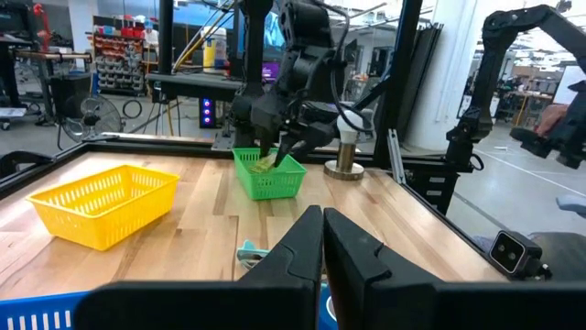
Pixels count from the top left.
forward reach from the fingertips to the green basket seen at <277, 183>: 0.42 metres
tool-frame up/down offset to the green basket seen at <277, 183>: down by 0.16 metres
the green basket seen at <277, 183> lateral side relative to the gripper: left
